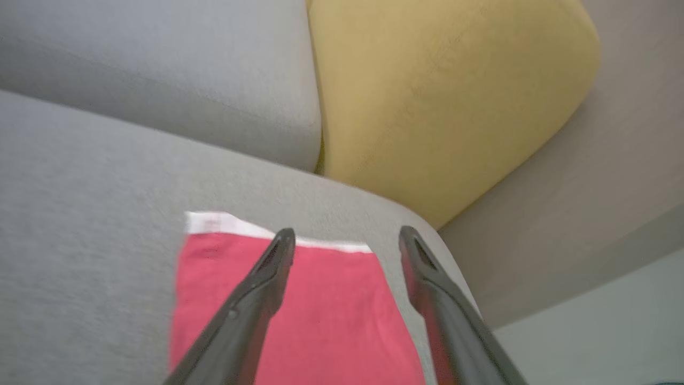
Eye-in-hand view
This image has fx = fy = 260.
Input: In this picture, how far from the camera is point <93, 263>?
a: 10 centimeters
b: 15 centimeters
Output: b
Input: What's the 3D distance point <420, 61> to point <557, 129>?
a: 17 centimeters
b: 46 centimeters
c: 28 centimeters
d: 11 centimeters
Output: c
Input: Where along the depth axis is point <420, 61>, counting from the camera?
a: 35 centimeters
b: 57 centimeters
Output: a
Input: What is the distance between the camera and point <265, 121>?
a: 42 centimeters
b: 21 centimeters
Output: a
